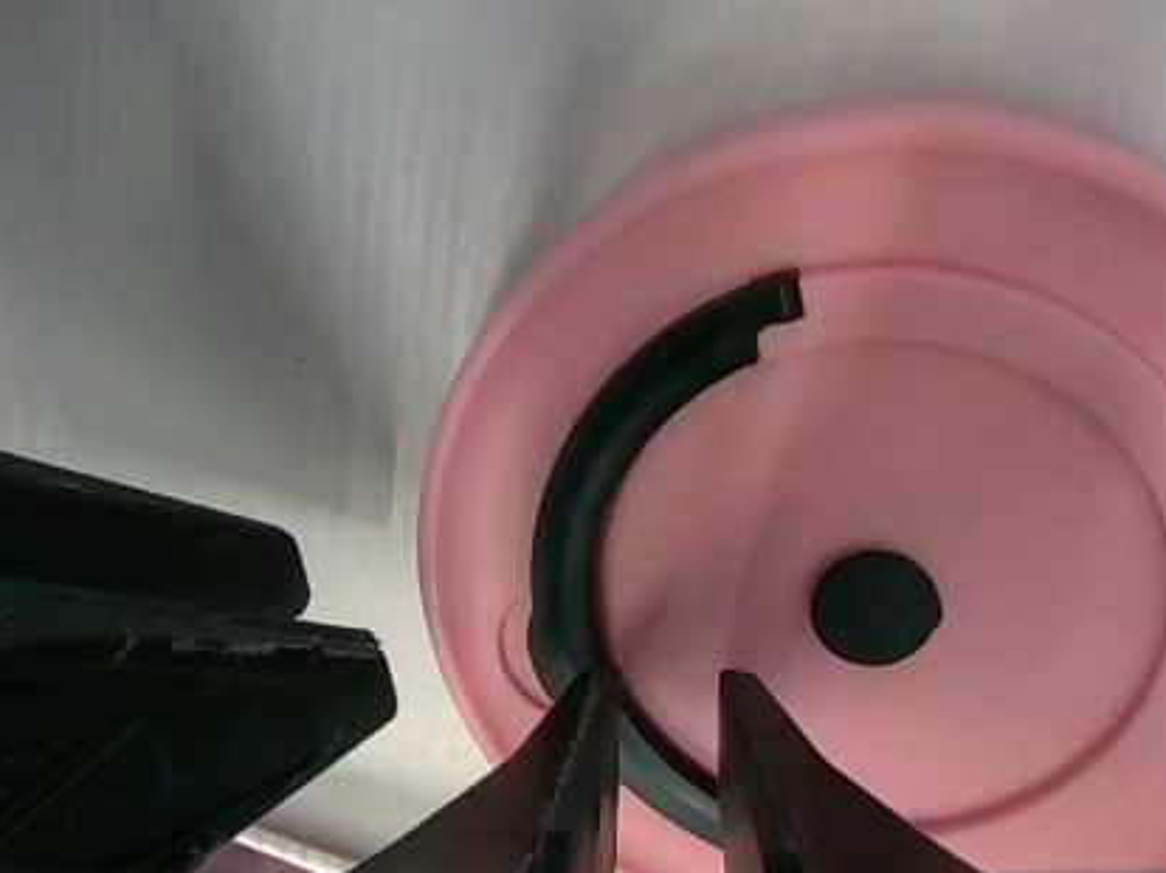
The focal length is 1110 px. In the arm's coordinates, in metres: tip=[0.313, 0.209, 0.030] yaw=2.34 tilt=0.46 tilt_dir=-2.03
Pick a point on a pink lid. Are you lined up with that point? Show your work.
Pink lid: pixel (1051, 390)
Going straight down, the gripper lands at: (673, 670)
Error right in the picture ≈ 0.045 m
Error up in the picture ≈ 0.042 m
Picture right, in the arm's axes = (cos(yaw), sin(yaw)) = (cos(2.34), sin(2.34)) = (-0.696, 0.718)
Picture up, in the arm's axes = (-sin(yaw), cos(yaw)) = (-0.718, -0.696)
Move = error right * picture right + error up * picture up = 0.045 * (-0.696, 0.718) + 0.042 * (-0.718, -0.696) = (-0.061, 0.003) m
Goal = tip + move = (0.313, 0.209) + (-0.061, 0.003) = (0.252, 0.212) m
Distance to move = sqrt((-0.061)^2 + 0.003^2) = 0.061 m
Lined up (within 0.02 m)? 0.061 >= 0.02, so no
